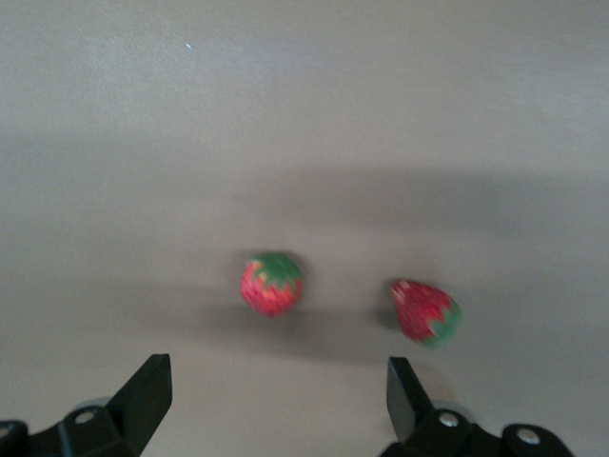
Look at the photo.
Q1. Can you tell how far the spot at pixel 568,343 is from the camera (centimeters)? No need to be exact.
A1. 21

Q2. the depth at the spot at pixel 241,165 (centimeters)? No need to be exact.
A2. 19

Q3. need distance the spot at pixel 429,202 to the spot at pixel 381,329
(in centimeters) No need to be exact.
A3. 8

